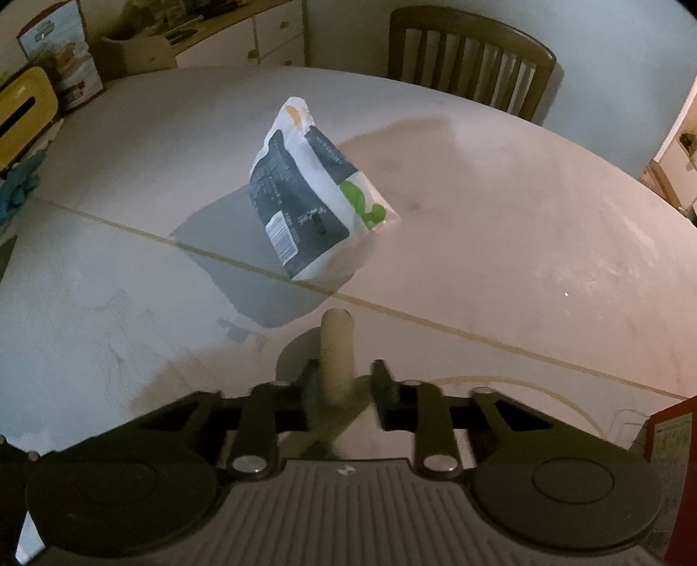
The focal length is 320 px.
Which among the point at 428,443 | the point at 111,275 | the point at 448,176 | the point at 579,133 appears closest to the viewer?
the point at 428,443

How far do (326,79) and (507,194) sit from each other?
259mm

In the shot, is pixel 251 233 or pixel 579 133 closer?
pixel 251 233

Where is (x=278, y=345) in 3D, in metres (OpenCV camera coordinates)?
(-0.038, 0.030, 0.179)

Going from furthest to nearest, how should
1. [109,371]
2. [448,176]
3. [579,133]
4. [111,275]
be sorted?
[579,133] > [448,176] > [111,275] > [109,371]

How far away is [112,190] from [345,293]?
0.255 meters

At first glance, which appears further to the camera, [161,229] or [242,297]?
[161,229]

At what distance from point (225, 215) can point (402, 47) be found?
2.597ft

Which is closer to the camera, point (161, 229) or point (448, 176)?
point (161, 229)

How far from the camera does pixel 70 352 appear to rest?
0.170 metres

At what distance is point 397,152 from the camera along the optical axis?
0.265 metres

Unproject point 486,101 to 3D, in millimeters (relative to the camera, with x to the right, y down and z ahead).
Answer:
(415, -562, 781)

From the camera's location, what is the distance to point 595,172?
0.275 m

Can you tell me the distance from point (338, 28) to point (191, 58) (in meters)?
0.571

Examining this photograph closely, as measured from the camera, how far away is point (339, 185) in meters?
0.162

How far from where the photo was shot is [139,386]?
16.3cm

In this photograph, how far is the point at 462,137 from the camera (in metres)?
0.282

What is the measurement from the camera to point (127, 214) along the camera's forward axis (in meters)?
0.231

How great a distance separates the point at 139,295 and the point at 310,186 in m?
0.139

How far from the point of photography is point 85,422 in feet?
0.484

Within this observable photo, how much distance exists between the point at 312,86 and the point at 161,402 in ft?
1.168

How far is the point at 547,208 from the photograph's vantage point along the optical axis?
0.239 m

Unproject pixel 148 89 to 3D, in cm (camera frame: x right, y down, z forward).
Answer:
(-31.0, -31.7, 36.8)
